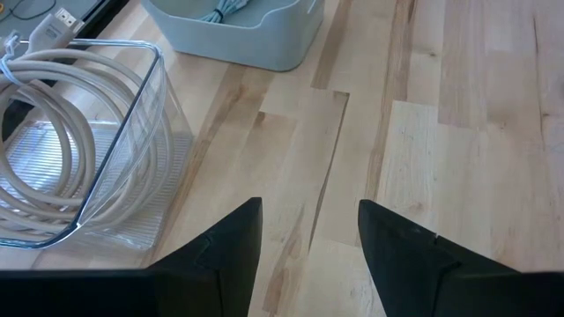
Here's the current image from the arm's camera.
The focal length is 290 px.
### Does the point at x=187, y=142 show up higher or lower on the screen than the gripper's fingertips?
higher

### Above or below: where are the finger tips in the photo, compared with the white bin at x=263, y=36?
below

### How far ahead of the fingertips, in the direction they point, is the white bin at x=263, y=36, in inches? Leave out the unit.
8.4

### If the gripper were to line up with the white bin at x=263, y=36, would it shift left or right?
left

